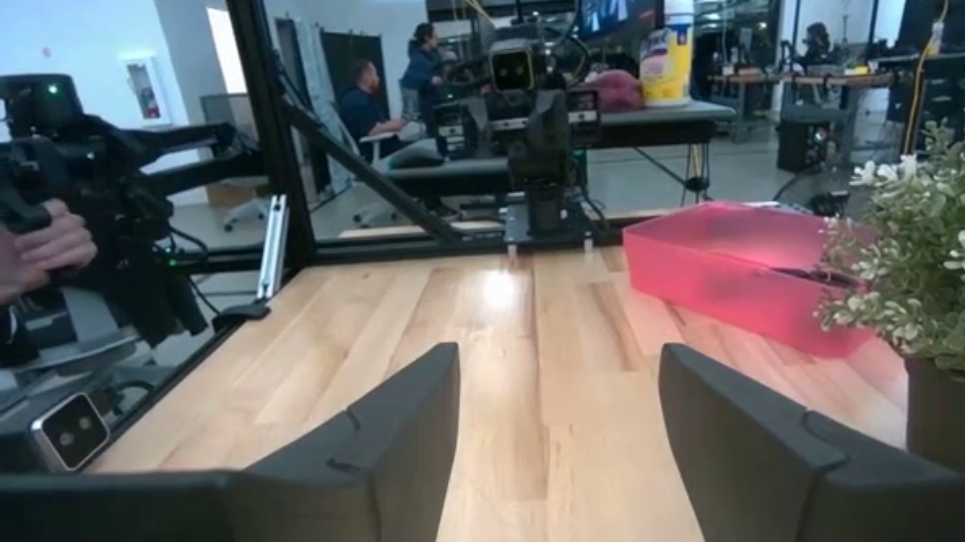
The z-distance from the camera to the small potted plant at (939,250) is 9.5 in.
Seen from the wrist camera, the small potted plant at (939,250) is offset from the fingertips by 7.3 in right.
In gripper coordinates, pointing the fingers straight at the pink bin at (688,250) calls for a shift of 6.3 in right and 4.0 in down.
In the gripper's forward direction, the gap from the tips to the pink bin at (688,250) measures 15.7 in.
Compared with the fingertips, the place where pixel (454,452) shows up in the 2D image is lower.
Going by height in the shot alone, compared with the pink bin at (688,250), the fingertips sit lower.
